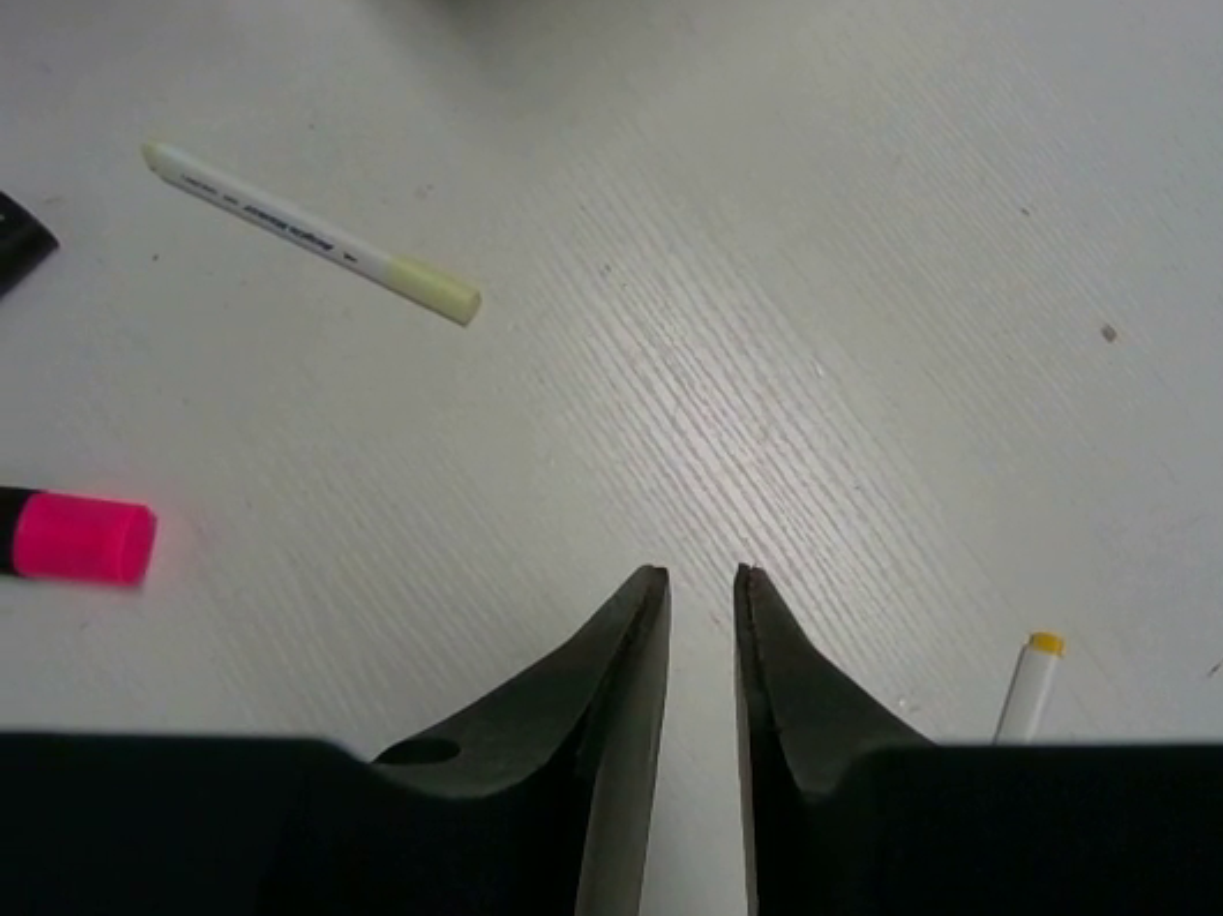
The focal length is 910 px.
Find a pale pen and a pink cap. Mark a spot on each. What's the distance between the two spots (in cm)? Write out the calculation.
Pale pen: at (314, 234), depth ≈ 31.0 cm
Pink cap: at (77, 536), depth ≈ 27.7 cm
Difference in the image plane ≈ 11.8 cm
Depth difference = 31.0 - 27.7 = 3.3 cm
Total distance = sqrt(difference in the image plane^2 + depth difference^2) = sqrt(11.8^2 + 3.3^2) = 12.3 cm
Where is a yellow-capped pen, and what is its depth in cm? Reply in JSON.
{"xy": [1025, 686], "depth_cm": 31.5}
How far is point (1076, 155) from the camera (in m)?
0.35
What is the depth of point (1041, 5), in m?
0.35
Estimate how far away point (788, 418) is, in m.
0.32
